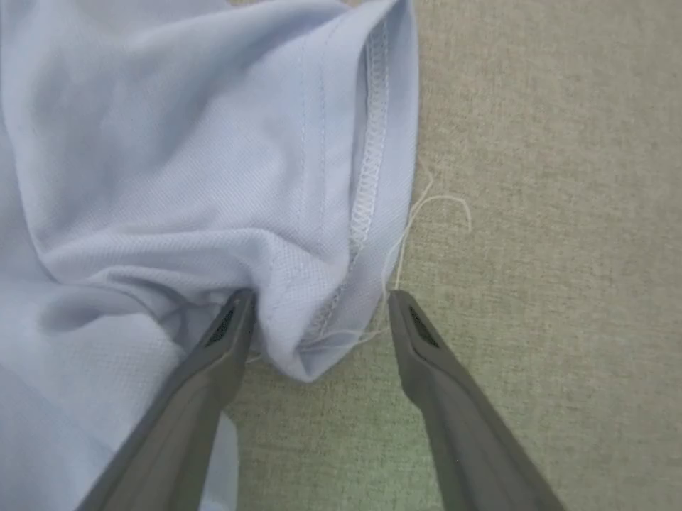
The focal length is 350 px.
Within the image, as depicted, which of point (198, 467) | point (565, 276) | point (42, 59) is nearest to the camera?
point (198, 467)

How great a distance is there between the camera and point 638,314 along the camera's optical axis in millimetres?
134

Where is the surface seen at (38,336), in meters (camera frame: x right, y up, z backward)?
(-0.076, -0.020, -0.082)

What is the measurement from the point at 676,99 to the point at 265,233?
8.00 inches

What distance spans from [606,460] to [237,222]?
0.15 metres

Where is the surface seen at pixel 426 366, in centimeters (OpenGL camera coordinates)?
(1.9, -2.5, -7.9)

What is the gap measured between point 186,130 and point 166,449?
0.09 meters

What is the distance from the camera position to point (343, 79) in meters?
0.11

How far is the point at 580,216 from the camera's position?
0.14 m

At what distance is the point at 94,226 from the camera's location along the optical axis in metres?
0.10

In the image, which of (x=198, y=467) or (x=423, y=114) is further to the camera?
(x=423, y=114)

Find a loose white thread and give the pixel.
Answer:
[413, 215]

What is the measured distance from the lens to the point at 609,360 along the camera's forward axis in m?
0.13

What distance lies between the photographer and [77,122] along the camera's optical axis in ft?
0.31

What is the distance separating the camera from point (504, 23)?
6.04 inches

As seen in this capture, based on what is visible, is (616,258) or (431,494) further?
(616,258)

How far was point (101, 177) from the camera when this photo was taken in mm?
98

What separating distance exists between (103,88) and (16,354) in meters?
0.08
